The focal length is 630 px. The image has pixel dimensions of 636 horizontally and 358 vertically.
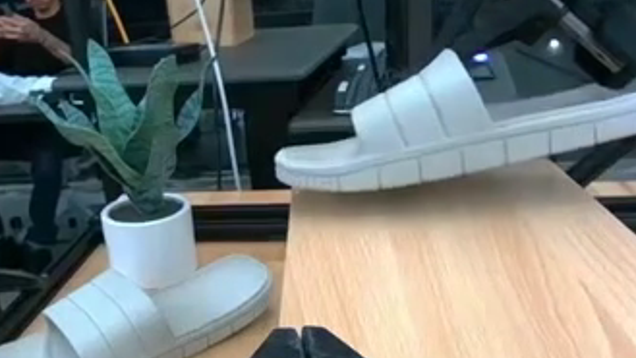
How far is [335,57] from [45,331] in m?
0.875

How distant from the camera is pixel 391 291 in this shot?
0.310 meters

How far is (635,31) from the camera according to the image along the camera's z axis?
409mm

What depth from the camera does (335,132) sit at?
0.991 meters

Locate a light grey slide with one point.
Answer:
(491,113)

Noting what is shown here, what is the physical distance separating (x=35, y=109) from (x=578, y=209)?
74.42 inches

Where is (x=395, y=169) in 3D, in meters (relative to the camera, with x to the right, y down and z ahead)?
(0.047, -0.005, 0.406)

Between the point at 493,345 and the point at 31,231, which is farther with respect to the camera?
the point at 31,231

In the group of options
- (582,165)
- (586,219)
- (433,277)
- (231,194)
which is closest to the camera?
(433,277)

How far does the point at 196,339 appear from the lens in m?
0.517

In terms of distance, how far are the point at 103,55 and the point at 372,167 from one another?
0.390m

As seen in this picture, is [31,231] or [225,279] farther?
[31,231]

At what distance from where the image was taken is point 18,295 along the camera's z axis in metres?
0.621

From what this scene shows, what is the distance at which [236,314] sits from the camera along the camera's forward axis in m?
0.546

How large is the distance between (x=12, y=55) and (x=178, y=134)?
2.176m

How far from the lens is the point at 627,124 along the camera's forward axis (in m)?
0.405

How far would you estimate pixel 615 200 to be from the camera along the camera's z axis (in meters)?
0.752

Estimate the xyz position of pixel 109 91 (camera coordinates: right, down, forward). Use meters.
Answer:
(-0.214, -0.089, 0.631)
